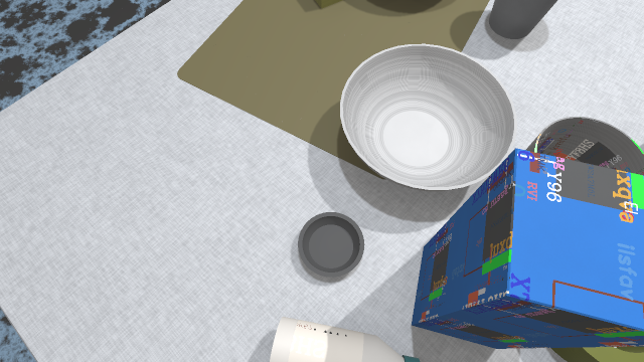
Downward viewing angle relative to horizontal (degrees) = 65
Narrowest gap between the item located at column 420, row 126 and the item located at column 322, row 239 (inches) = 2.2
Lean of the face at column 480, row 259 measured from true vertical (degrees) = 0
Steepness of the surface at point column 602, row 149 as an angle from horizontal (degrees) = 88
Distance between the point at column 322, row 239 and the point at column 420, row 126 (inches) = 7.3
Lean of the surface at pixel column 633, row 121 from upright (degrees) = 90
